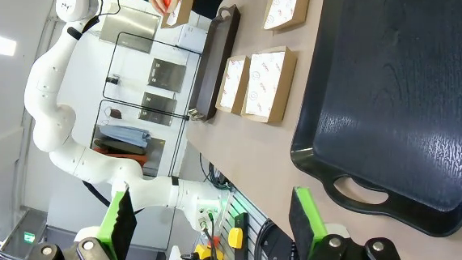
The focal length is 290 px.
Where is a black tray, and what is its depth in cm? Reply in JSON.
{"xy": [380, 122], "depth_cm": 29.4}
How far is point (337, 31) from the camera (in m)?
0.40
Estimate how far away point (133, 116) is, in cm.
408.8
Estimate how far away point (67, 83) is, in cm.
379.4
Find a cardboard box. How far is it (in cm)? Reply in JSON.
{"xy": [233, 88], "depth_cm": 74.7}
